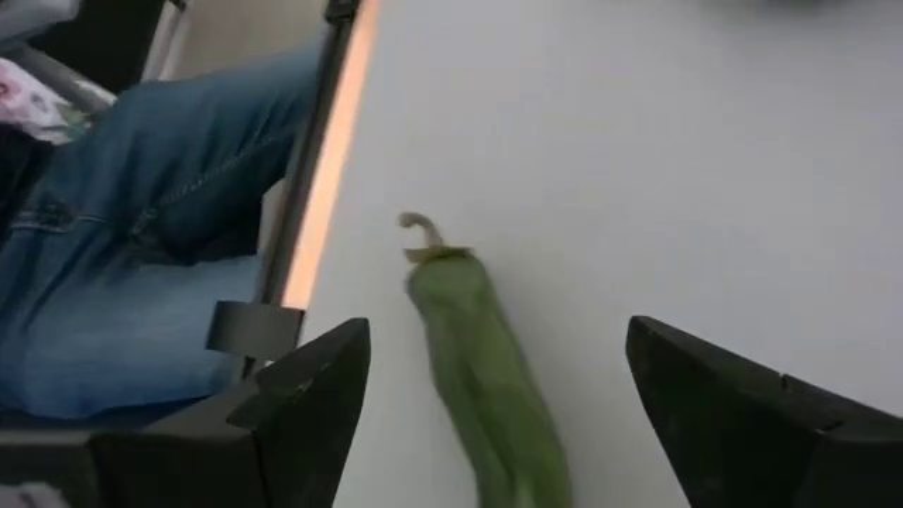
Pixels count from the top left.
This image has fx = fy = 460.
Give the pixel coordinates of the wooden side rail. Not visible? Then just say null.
332,155
